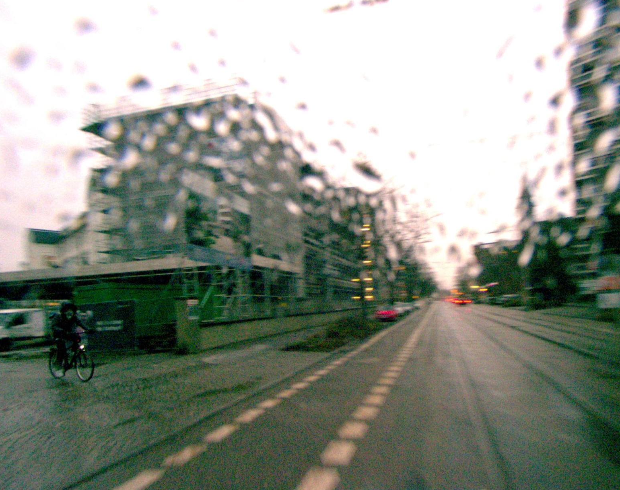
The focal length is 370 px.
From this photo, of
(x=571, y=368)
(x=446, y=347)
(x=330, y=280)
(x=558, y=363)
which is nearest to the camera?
(x=571, y=368)

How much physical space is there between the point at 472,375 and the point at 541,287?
59.5m

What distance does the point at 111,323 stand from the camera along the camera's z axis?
14.2 meters

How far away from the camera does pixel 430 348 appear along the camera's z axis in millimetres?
11313

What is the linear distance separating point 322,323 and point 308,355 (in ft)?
46.4

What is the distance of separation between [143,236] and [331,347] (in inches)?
1154

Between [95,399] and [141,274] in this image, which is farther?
[141,274]

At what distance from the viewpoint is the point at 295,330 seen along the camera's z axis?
857 inches

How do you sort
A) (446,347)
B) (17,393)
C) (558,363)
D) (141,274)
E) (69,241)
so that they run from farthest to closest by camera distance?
(69,241) → (141,274) → (446,347) → (17,393) → (558,363)

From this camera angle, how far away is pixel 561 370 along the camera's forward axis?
262 inches

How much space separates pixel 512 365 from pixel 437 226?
2566cm

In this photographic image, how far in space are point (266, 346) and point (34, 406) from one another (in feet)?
27.9

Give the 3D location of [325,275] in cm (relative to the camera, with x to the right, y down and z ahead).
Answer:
(269, 482, 5680)

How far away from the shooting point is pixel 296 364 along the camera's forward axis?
10795mm

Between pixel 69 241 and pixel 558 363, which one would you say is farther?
pixel 69 241

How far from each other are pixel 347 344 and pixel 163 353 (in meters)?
6.84

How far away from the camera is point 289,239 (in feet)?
138

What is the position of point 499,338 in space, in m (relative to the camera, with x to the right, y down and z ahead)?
(7.09, 3.41, 12.46)

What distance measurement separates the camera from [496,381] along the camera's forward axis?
6.16 metres

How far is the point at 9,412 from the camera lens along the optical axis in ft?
22.6

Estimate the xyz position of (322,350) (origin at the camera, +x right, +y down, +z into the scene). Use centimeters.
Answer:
(49, 393, 1335)

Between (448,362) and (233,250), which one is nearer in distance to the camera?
(448,362)

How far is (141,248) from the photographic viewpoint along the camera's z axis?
37.8m
